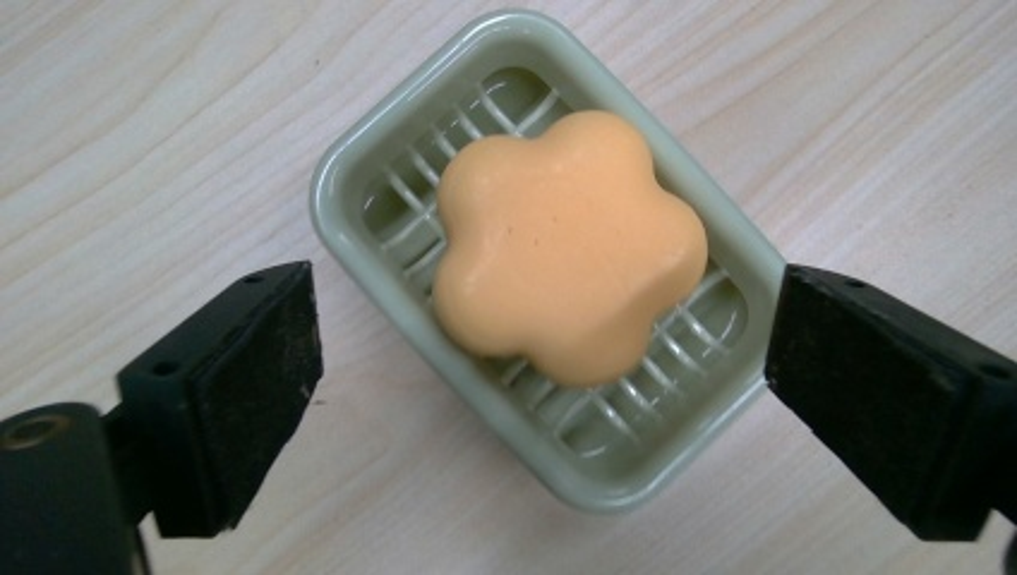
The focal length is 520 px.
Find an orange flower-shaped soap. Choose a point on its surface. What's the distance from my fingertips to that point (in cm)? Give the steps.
Where the fingertips would meet: pixel (555, 297), depth ≈ 11.2 cm
Orange flower-shaped soap: pixel (567, 245), depth ≈ 12.0 cm
Ahead = object depth − fingertip depth = 12.0 − 11.2 = 0.8 cm
Right of the fingertips ≈ 0.4 cm
Down from the fingertips ≈ -1.2 cm
Distance = √(ahead² + right² + down²) = √(0.8² + 0.4² + (-1.2)²) = 1.5 cm
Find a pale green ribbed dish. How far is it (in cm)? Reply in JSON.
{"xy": [360, 154], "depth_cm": 13.3}
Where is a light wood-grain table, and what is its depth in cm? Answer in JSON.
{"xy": [145, 109], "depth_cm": 16.6}
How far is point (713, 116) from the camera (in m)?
0.168
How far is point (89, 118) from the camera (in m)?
0.165
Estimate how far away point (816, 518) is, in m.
0.163
